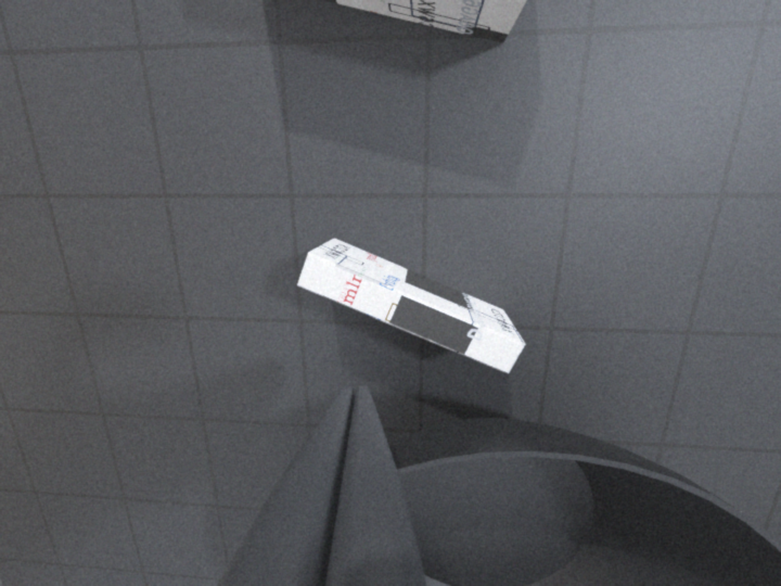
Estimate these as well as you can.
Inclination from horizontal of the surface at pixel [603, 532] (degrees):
54°
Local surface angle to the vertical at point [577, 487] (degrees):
90°
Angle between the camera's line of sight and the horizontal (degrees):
73°
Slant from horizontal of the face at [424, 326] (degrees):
0°
